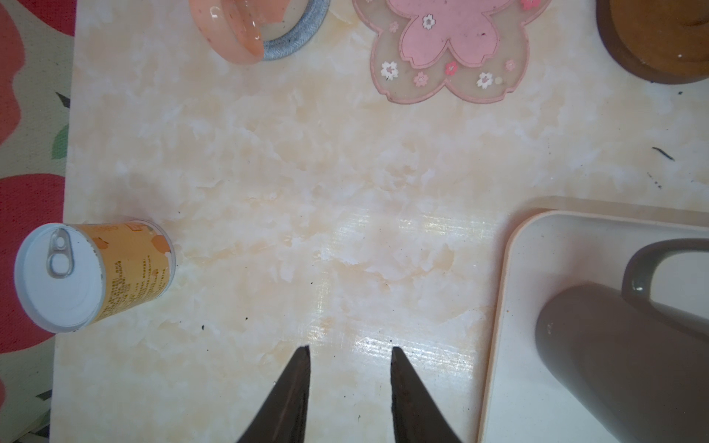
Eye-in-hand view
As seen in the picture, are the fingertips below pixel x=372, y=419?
No.
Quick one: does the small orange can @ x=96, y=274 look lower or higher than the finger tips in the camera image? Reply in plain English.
In the camera image, the small orange can @ x=96, y=274 appears higher than the finger tips.
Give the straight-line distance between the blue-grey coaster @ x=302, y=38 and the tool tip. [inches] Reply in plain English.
From the end effector fingertips to the blue-grey coaster @ x=302, y=38 it is 8.8 inches.
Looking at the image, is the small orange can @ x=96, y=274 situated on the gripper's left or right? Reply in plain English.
For alignment with the small orange can @ x=96, y=274, the direction of travel is left.
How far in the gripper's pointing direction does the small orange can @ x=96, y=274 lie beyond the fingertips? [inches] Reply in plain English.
The gripper's remaining advance to be level with the small orange can @ x=96, y=274 is 3.0 inches.
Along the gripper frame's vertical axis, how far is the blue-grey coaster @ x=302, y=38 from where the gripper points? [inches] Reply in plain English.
The TCP, moving up or down in the gripper's own frame to center on the blue-grey coaster @ x=302, y=38, needs to go 4.7 inches up.
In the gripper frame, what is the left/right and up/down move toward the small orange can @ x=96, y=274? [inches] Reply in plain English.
To line the gripper up with the small orange can @ x=96, y=274 in its own frame, it should move 7.0 inches left and 0.9 inches down.
